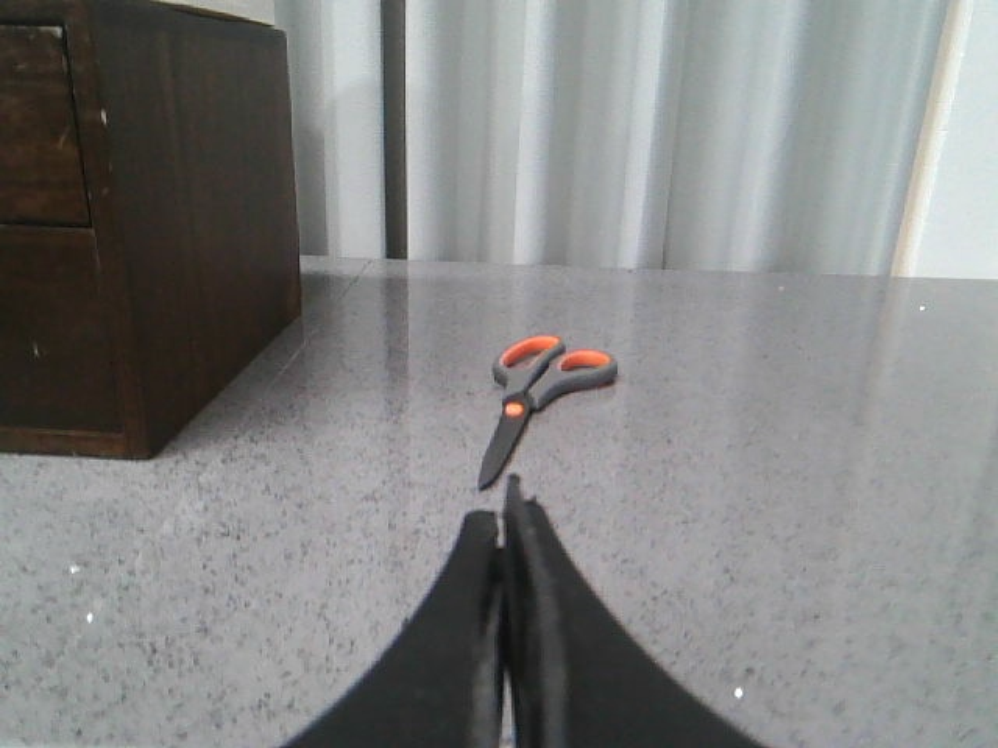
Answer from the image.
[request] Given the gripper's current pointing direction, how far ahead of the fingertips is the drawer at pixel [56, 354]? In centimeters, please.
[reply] 23.6 cm
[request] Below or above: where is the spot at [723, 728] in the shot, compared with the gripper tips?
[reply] below
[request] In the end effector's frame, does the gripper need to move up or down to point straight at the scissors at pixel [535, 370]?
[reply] down
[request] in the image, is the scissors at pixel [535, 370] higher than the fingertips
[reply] yes
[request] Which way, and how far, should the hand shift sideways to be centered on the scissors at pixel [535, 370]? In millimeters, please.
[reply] 21 mm right
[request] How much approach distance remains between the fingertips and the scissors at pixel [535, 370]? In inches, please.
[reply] 14.1 in
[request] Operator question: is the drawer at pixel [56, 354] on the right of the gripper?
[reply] no
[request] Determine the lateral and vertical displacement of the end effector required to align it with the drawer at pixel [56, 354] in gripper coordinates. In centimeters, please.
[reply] 20.7 cm left; 5.4 cm down
